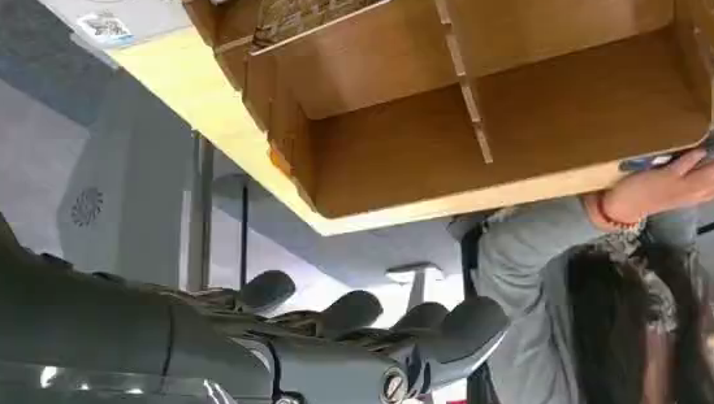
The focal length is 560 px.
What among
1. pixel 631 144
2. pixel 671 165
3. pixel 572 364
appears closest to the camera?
pixel 631 144

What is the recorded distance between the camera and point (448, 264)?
3.914m

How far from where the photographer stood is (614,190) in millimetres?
658

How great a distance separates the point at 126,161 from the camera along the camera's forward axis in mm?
1230

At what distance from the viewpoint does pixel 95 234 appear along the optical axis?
119.1 centimetres

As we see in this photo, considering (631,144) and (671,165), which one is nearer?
(631,144)

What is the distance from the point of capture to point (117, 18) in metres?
0.307

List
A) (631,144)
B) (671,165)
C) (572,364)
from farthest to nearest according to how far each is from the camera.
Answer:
(572,364), (671,165), (631,144)

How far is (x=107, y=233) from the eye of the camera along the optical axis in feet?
3.869

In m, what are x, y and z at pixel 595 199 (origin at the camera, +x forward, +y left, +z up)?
(0.694, -0.289, 0.004)

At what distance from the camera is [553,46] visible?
0.285m

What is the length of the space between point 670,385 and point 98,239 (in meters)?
1.075

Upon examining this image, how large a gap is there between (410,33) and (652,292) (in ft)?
2.382

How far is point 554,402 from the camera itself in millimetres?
800

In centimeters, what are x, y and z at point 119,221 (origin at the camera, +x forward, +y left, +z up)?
(117.6, 50.5, -4.1)

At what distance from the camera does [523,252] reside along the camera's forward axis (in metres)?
0.792

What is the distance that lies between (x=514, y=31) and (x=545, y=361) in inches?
25.50

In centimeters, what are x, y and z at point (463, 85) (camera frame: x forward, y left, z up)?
(24.7, -4.6, 5.1)

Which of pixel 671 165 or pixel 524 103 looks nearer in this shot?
pixel 524 103

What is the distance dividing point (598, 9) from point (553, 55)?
30mm

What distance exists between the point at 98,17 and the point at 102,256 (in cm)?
96.6

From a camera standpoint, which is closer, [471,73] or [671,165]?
[471,73]

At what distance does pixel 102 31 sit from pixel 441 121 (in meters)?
0.199
